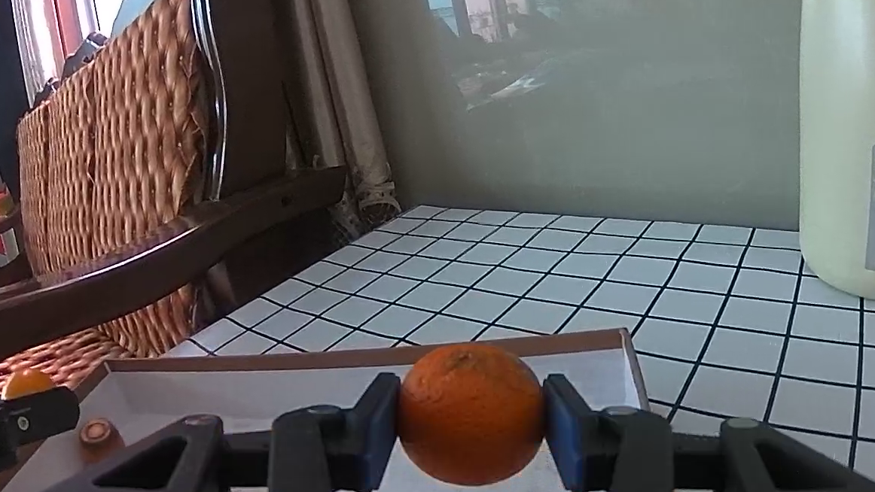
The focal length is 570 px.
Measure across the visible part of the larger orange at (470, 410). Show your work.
Physical size ≈ 3.4 cm
Opposite edges: (470, 344), (470, 485)
Size in pixels = 485 - 344 = 141 px
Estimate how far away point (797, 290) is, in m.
0.331
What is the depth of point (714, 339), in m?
0.305
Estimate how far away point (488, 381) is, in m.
0.124
